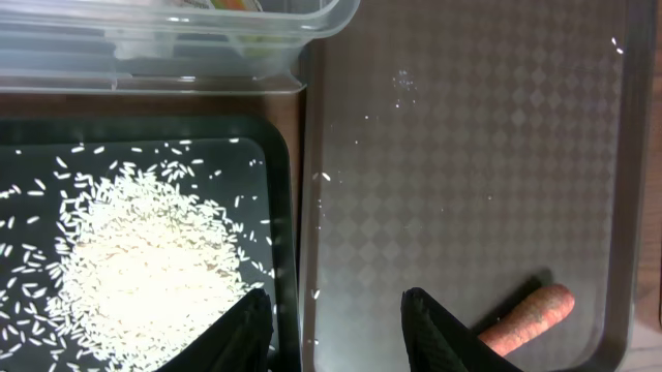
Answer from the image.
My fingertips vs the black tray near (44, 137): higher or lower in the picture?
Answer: Lower.
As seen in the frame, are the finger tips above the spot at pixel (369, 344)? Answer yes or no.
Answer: Yes.
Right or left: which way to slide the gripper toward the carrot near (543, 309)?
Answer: Right.
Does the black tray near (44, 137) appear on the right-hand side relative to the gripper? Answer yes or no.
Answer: No.
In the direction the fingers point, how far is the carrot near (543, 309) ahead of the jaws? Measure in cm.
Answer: 12cm.
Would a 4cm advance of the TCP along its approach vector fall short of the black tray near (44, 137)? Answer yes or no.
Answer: Yes.
